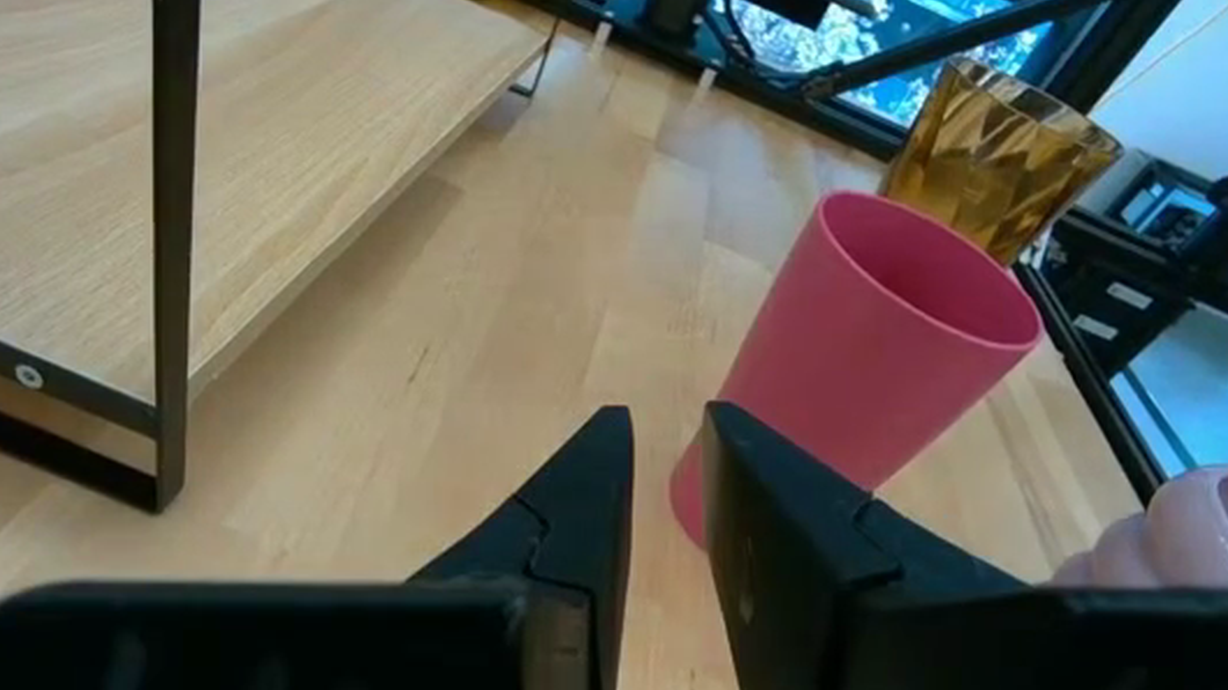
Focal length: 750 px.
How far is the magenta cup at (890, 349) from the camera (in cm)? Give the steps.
Actual size ≈ 6.7 cm
Edges: (777, 278), (973, 401)
Size in pixels = √((973 - 777)² + (401 - 278)²) = 231 px
Depth = focal length × actual size / size in pixels = 750 × 6.7 / 231 = 21.8 cm
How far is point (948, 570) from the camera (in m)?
0.061
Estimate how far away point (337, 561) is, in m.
0.233
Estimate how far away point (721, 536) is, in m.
0.091
